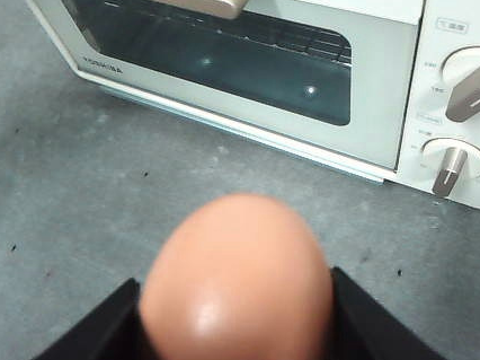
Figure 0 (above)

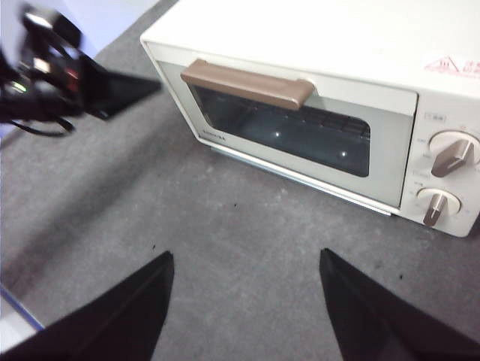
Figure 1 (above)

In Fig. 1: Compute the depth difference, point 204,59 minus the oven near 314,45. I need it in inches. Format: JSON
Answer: {"answer_in": 2.0}
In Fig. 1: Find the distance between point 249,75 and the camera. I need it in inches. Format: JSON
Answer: {"answer_in": 11.9}
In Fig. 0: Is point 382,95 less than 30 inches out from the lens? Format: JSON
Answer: {"answer": true}
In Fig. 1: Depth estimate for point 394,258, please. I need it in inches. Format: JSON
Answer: {"answer_in": 14.5}
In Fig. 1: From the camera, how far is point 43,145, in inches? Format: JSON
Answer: {"answer_in": 25.9}
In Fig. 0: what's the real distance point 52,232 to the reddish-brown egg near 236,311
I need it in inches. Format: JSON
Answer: {"answer_in": 14.3}
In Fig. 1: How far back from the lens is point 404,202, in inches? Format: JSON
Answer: {"answer_in": 13.4}
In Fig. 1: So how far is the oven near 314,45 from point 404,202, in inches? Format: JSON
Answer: {"answer_in": 7.0}
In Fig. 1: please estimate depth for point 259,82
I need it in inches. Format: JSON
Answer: {"answer_in": 11.5}
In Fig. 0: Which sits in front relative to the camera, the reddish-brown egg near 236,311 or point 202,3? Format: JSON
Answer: {"answer": "reddish-brown egg near 236,311"}
